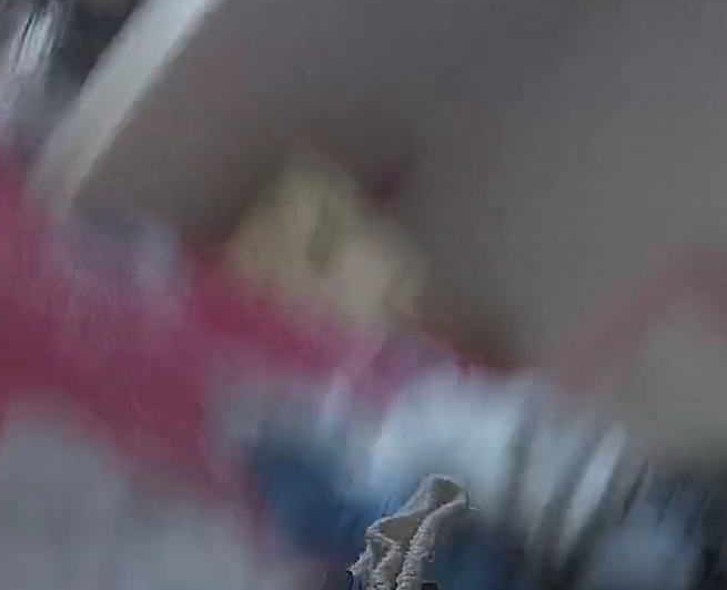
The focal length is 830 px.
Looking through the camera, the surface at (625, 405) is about 161 cm away.
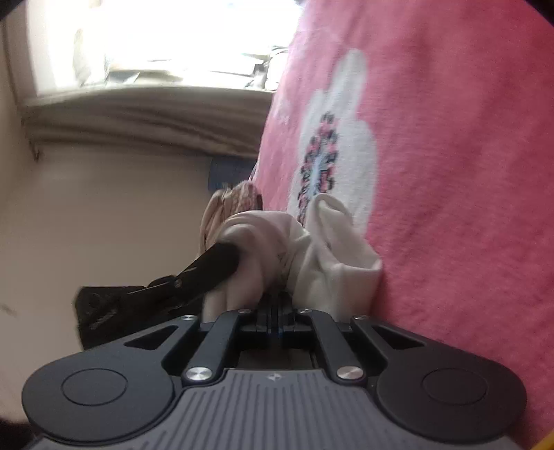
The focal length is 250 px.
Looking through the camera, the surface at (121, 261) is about 140 cm away.
